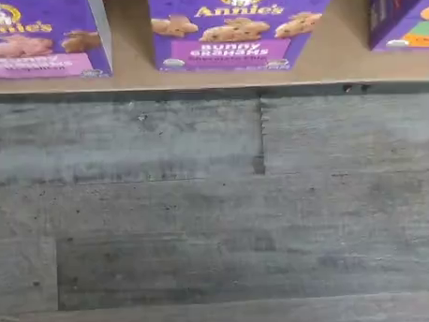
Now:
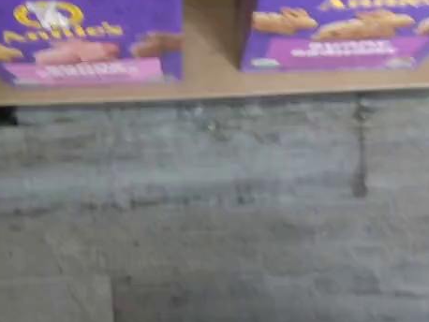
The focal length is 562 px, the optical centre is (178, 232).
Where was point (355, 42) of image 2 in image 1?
[235, 44]
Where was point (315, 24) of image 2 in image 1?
[197, 29]
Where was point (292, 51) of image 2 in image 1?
[191, 53]
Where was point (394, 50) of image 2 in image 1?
[267, 51]
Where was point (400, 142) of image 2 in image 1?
[290, 131]
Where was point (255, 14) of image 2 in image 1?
[151, 19]
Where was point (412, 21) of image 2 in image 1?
[267, 27]
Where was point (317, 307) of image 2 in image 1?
[224, 262]
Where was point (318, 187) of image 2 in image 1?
[225, 166]
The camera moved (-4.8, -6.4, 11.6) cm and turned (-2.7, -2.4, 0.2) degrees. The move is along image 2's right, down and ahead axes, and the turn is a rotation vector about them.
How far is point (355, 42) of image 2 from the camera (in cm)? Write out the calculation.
Match in image 1: (235, 44)
Lens distortion: small
With the camera's turn undone = (235, 44) rotated by (2.7, 2.4, -0.2) degrees = (259, 13)
Parallax in x = 259 - 355 = -96 px
Pixels from centre = 259 - 178 = 81 px
Depth = (focal length * move right - pixels from centre * move ahead) / parallax = (562 * (-4.8) - 81 * 11.6) / (-96) = (-2697.6 - 939.6) / (-96) = -3637.2 / (-96) = 37.9 cm
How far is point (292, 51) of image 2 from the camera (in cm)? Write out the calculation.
Match in image 1: (191, 53)
Lens distortion: small
With the camera's turn undone = (191, 53) rotated by (2.7, 2.4, -0.2) degrees = (214, 23)
Parallax in x = 214 - 292 = -78 px
Pixels from centre = 214 - 178 = 36 px
Depth = (focal length * move right - pixels from centre * move ahead) / parallax = (562 * (-4.8) - 36 * 11.6) / (-78) = (-2697.6 - 417.6) / (-78) = -3115.2 / (-78) = 39.9 cm
